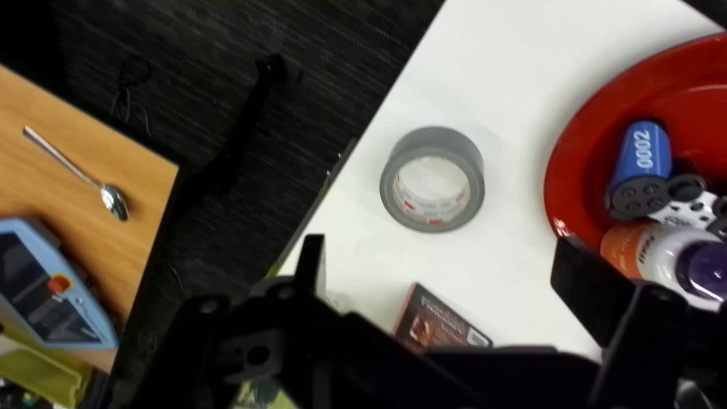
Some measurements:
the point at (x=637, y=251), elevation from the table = 7.9 centimetres.
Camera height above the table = 41.3 centimetres.
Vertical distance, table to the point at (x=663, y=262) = 10.4 centimetres.
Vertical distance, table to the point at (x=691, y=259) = 11.8 centimetres.
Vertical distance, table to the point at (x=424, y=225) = 4.8 centimetres.
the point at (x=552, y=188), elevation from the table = 2.6 centimetres.
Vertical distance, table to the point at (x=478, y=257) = 0.0 centimetres.
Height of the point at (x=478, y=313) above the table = 0.0 centimetres.
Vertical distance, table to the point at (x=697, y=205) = 5.2 centimetres.
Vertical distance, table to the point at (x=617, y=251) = 5.5 centimetres.
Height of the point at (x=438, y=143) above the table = 3.8 centimetres.
